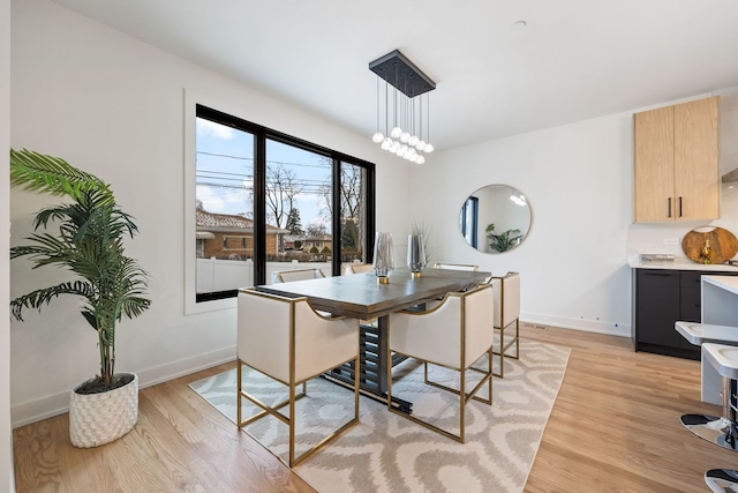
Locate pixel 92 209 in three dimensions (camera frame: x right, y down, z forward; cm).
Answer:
(-154, -21, 169)

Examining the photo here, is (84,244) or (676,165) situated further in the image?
(676,165)

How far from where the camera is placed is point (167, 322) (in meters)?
2.44

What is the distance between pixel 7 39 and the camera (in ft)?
3.61

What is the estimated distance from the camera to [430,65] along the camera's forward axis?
8.54 feet

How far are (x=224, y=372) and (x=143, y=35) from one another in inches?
105

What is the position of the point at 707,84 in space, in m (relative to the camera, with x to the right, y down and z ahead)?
(3.27, -1.56, 2.94)

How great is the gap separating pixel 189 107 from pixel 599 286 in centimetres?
480

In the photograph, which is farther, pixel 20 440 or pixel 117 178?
pixel 117 178

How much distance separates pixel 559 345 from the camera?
10.6 feet

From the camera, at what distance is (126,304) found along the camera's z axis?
6.04 feet

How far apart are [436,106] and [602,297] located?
3.05m

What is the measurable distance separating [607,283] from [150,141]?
16.2ft

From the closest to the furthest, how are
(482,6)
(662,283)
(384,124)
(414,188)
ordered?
(482,6)
(662,283)
(384,124)
(414,188)

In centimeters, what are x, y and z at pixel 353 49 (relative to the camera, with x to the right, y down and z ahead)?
(-12, -155, 239)

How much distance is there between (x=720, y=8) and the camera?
77.1 inches

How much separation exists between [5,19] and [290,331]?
158 cm

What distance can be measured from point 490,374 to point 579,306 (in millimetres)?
2665

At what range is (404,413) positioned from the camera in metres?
1.92

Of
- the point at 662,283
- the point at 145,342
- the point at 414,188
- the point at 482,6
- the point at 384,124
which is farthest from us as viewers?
the point at 414,188

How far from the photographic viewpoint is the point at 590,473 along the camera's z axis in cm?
144

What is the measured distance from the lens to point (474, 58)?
2518 millimetres
